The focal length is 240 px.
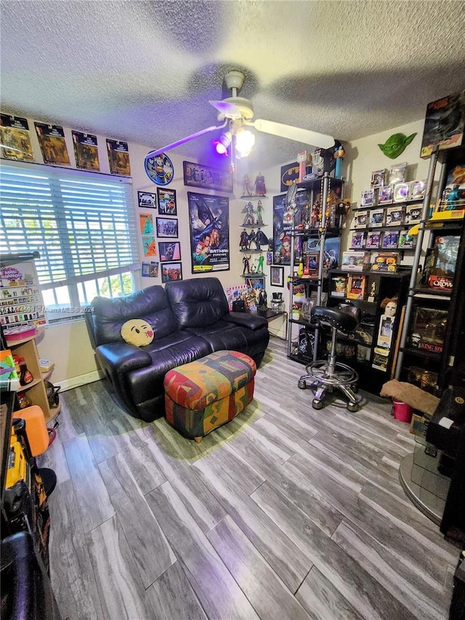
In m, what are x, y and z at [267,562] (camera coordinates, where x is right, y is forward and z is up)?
(0.16, 1.11, -1.17)

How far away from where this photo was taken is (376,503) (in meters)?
1.35

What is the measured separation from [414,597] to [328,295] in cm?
215

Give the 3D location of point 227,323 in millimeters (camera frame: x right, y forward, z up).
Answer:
(-68, 2973, -172)

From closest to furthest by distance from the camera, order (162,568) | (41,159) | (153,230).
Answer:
(162,568) < (41,159) < (153,230)

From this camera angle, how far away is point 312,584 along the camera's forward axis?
103 cm

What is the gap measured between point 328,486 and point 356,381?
1041 millimetres

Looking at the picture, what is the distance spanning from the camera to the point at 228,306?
11.1 ft

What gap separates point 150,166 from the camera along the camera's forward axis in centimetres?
272

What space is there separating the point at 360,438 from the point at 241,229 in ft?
10.1

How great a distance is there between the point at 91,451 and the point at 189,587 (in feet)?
3.67

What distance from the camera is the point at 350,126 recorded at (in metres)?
2.20

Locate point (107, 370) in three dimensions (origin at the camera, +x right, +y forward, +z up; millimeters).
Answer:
(-1086, 2066, -523)

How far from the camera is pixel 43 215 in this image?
220cm

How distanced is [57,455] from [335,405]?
7.41ft

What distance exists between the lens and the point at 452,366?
1.53m

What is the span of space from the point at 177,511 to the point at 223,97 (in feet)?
8.78

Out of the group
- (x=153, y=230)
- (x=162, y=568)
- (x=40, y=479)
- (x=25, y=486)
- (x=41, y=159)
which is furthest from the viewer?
(x=153, y=230)

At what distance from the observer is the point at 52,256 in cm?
229

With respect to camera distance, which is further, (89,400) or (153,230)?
(153,230)

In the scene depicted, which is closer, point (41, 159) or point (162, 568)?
point (162, 568)

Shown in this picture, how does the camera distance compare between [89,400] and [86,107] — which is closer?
[86,107]

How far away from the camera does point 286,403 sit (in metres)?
2.21
